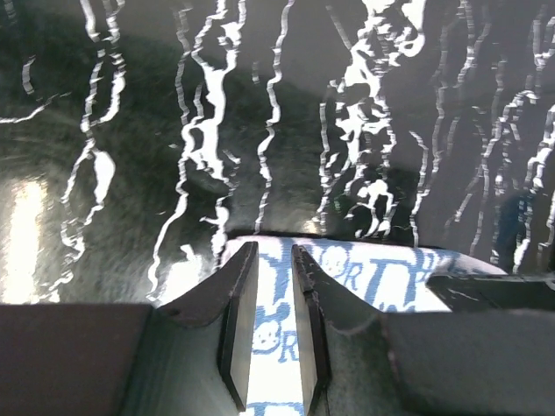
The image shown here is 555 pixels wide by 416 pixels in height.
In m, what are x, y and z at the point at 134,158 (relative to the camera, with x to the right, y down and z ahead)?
(-0.079, -0.027, 0.188)

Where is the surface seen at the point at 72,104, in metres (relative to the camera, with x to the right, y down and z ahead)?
(-0.104, -0.053, 0.173)

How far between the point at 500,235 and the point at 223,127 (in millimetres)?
276

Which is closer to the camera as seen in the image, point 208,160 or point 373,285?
point 208,160

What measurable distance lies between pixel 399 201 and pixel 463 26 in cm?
14.6

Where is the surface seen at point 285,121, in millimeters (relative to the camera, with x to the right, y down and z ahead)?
(5, -55, 218)

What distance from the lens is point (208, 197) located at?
206 mm

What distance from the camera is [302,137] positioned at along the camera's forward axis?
22.5 centimetres

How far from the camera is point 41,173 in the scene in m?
0.172

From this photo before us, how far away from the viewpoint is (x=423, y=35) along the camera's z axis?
0.250 m

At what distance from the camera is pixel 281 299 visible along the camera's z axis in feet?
0.732

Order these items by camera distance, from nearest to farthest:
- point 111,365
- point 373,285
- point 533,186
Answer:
point 111,365 < point 373,285 < point 533,186

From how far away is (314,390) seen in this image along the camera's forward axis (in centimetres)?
6.9

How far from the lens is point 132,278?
196 mm

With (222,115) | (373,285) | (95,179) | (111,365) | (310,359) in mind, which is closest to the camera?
(111,365)

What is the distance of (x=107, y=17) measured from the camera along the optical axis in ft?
0.569

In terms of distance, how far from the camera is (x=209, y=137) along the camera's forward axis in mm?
201

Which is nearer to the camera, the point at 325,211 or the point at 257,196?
the point at 257,196

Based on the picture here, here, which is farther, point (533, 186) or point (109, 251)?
point (533, 186)

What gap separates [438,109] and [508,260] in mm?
172

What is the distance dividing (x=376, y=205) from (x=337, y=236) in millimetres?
40

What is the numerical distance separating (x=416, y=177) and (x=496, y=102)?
0.107 m

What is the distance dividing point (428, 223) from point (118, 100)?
24.0 centimetres
